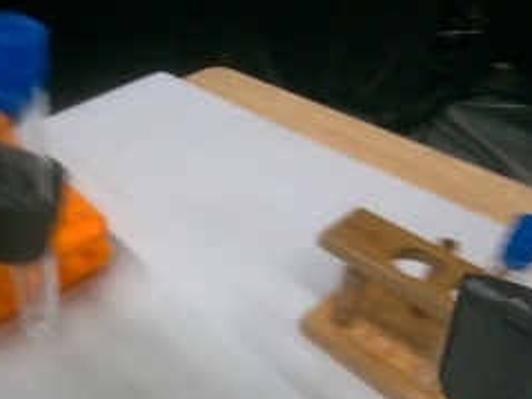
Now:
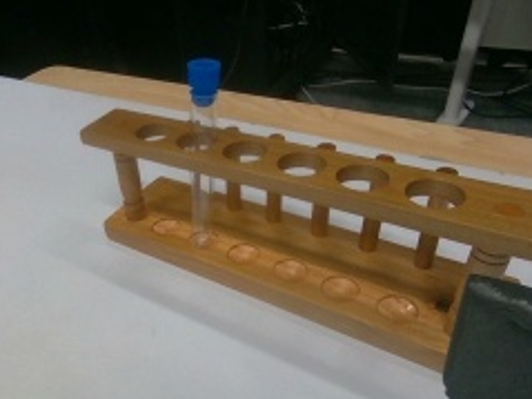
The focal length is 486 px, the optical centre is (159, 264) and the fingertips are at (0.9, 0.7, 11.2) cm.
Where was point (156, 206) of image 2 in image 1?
[367, 314]
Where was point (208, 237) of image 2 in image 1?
[433, 377]
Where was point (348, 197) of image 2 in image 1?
out of view
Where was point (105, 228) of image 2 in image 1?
[301, 323]
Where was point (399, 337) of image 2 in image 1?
out of view
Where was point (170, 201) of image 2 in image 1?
[383, 311]
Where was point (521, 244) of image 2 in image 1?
out of view
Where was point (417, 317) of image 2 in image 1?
out of view
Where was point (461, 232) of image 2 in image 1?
out of view
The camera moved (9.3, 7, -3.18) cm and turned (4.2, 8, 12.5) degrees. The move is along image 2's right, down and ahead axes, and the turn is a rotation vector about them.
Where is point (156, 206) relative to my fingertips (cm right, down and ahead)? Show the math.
Same point in image 1: (367, 314)
Lens distortion: small
With the camera's turn undone = (367, 314) rotated by (-4.2, -8, -12.5) degrees = (302, 309)
Disparity in x = 302 - 156 = 146 px
Pixels from centre = 302 - 159 = 143 px
Depth = (focal length · move right - pixels from centre · move ahead) / disparity = (486 · 9.3 - 143 · (-3.18)) / 146 = (4519.8 - (-454.74)) / 146 = 4974.54 / 146 = 34.1 cm
Right of the camera = (x - centre x) · depth / focal length = (156 - 159) · 34.1 / 486 = -0.2 cm
Down from the camera = (y - centre y) · depth / focal length = (206 - 264) · 34.1 / 486 = -4.1 cm
From the fingertips = (right, down, depth) - fingertips = (-0.2, -4.1, 34.1) - (0.9, 0.7, 11.2) = (-1.1, -4.8, 22.9) cm
Between the fingers? no
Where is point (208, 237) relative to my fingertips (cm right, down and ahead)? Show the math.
Same point in image 1: (433, 377)
Lens distortion: small
With the camera's turn undone = (433, 377) rotated by (-4.2, -8, -12.5) degrees = (373, 354)
Disparity in x = 373 - 208 = 165 px
Pixels from centre = 373 - 159 = 214 px
Depth = (focal length · move right - pixels from centre · move ahead) / disparity = (486 · 9.3 - 214 · (-3.18)) / 165 = (4519.8 - (-680.52)) / 165 = 5200.32 / 165 = 31.5 cm
Right of the camera = (x - centre x) · depth / focal length = (208 - 159) · 31.5 / 486 = 3.2 cm
Down from the camera = (y - centre y) · depth / focal length = (237 - 264) · 31.5 / 486 = -1.8 cm
From the fingertips = (right, down, depth) - fingertips = (3.2, -1.8, 31.5) - (0.9, 0.7, 11.2) = (2.3, -2.5, 20.3) cm
Between the fingers? no
